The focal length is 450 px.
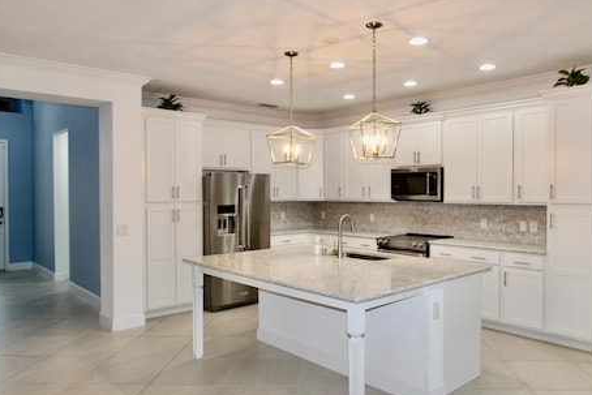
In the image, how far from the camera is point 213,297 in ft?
18.7

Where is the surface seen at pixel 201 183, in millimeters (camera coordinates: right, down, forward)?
(-1174, -182, 5747)

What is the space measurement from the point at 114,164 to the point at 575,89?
4664 mm

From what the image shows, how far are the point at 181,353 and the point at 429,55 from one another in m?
3.57

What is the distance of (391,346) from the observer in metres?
3.33

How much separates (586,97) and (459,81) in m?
1.40

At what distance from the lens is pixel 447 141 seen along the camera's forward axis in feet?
17.7

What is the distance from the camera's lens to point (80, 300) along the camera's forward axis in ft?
20.8

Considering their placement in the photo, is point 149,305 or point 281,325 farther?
point 149,305

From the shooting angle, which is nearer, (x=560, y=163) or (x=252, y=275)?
(x=252, y=275)

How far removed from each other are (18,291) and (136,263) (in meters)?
3.08

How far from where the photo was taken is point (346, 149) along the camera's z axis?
6.68 metres

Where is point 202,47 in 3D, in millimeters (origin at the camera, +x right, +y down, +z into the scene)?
(-798, -1292, 3939)

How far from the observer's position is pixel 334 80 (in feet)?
16.7

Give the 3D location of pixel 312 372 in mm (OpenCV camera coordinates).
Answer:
(140, 1449, 3799)

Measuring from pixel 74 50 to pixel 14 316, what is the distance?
346 cm

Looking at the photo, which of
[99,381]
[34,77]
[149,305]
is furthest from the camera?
[149,305]

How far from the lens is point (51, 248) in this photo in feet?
25.8

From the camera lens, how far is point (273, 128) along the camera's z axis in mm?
6746

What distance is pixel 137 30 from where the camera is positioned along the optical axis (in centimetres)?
353

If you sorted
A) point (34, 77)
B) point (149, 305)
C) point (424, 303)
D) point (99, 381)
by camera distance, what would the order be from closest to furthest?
point (424, 303) → point (99, 381) → point (34, 77) → point (149, 305)

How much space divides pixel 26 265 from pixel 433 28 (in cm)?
854
